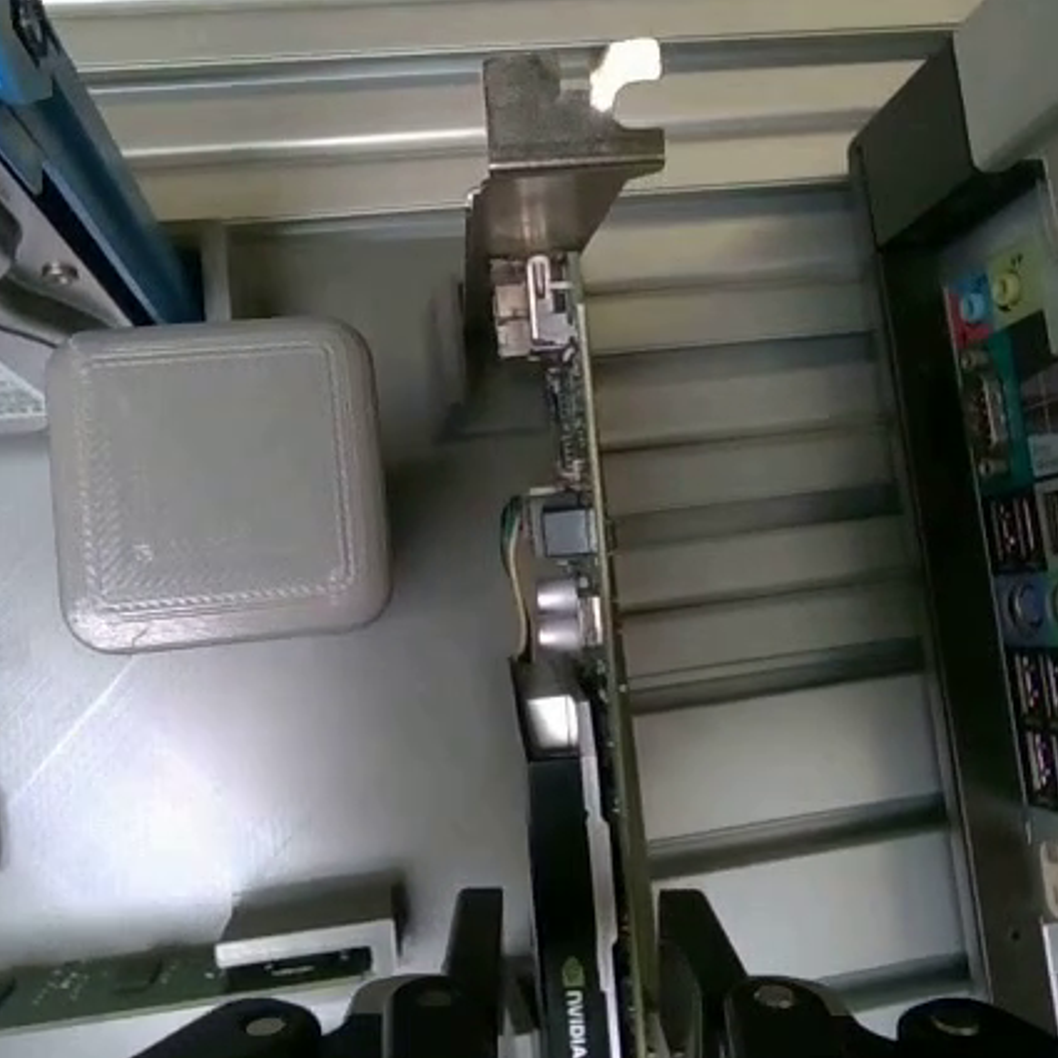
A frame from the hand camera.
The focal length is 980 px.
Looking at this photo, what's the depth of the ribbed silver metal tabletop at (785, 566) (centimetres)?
About 24 cm
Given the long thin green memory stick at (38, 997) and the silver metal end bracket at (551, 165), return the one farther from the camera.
The long thin green memory stick
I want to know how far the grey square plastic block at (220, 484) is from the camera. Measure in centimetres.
About 8 cm
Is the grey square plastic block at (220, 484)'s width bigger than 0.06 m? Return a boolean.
False
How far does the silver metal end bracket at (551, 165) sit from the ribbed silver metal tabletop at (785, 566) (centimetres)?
About 16 cm
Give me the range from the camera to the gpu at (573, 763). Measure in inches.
About 6 in
